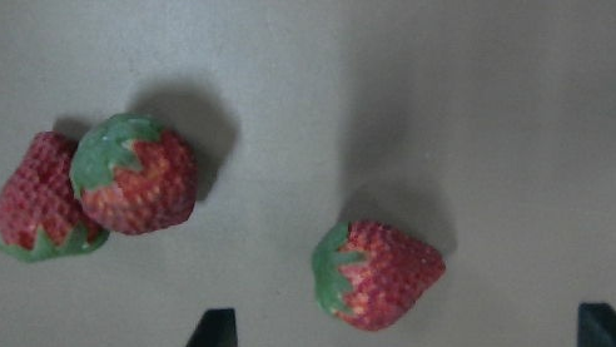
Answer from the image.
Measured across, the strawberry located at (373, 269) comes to 3.2 centimetres.
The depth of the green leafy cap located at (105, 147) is 15.1 centimetres.
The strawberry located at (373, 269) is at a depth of 15.9 centimetres.
